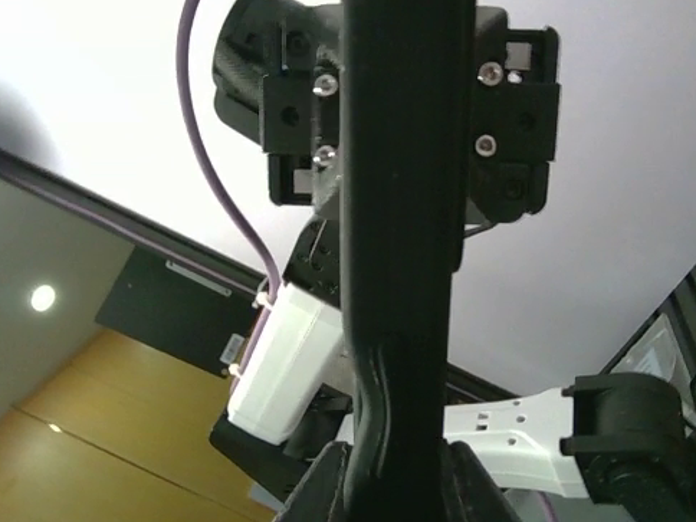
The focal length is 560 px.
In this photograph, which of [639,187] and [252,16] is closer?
[252,16]

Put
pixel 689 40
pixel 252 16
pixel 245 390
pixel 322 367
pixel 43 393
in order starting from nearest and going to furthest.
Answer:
pixel 252 16
pixel 322 367
pixel 245 390
pixel 689 40
pixel 43 393

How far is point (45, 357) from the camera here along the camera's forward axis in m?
3.61

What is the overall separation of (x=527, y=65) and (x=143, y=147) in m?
0.63

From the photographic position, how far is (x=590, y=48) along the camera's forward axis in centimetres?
53.5

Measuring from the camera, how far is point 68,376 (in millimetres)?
3678

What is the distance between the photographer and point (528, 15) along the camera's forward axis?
1.756ft

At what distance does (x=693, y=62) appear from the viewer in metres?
0.52

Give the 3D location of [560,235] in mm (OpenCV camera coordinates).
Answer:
(250, -30, 645)

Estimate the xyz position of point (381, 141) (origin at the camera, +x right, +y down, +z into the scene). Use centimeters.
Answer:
(0.4, -1.3, 6.3)

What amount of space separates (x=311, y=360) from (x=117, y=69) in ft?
1.57

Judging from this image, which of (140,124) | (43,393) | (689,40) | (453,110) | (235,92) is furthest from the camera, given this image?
(43,393)

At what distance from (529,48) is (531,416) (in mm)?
281

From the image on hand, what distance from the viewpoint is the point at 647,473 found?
13.23 inches

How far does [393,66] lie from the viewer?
0.06 meters

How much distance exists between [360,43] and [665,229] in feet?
2.13

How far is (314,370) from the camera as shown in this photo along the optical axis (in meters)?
0.40

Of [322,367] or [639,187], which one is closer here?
[322,367]

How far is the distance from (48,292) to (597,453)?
358.8 cm

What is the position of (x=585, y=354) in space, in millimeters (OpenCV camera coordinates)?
(316, 124, 721)

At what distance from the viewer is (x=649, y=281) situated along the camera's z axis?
642 millimetres

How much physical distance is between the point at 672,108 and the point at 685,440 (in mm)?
346

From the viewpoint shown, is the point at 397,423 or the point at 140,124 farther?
the point at 140,124
